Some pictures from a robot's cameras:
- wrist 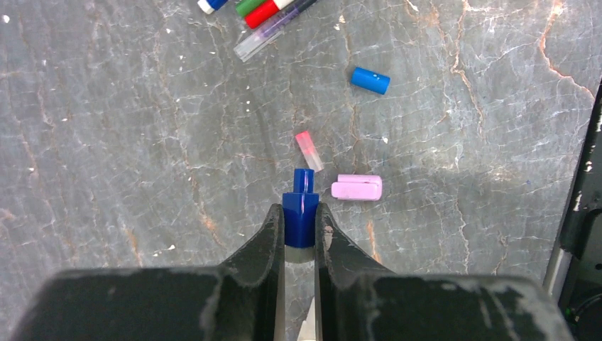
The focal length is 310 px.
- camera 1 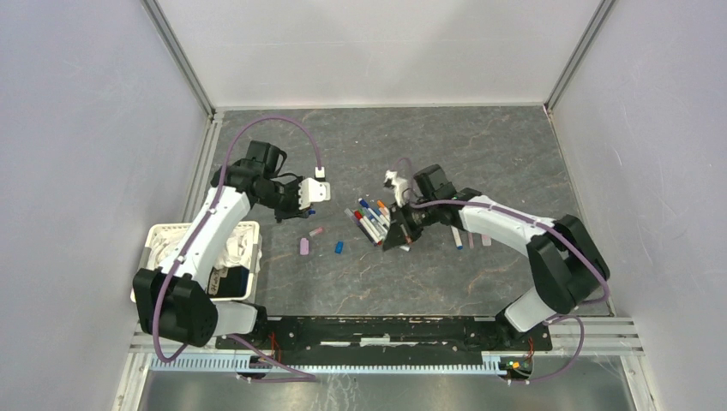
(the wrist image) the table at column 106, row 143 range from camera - 32.4 centimeters
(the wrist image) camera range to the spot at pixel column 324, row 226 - 10.8 centimeters
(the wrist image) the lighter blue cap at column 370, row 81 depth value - 25.5 centimeters
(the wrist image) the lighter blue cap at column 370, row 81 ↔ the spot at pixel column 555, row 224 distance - 20.8 centimeters
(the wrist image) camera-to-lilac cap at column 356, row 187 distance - 27.4 centimeters
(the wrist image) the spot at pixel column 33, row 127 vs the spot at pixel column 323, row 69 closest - the spot at pixel column 323, row 69
